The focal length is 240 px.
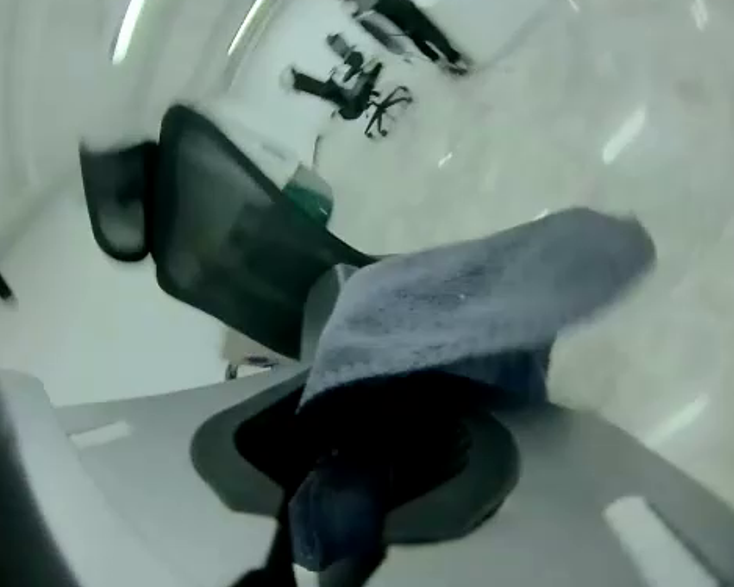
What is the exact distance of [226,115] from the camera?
3470 millimetres

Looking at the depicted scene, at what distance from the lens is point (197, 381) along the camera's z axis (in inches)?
56.43

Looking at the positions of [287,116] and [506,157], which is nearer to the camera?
[506,157]

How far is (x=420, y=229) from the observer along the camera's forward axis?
1.292 m

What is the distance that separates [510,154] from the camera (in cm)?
86.1

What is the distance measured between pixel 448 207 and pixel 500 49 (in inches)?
50.50

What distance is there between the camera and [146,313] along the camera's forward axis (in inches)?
55.03

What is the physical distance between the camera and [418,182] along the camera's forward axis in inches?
55.60

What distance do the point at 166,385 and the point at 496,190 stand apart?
222.5cm

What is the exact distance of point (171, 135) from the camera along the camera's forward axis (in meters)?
0.294

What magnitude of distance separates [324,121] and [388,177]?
14.050 ft

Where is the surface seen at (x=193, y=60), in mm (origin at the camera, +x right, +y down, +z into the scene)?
(-2905, -3646, 2141)

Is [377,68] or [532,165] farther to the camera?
[377,68]

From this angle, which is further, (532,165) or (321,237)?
(532,165)

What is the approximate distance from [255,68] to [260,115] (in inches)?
42.25

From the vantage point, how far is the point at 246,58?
312.6 centimetres

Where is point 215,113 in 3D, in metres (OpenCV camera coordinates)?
(-3.018, -3.384, 3.285)
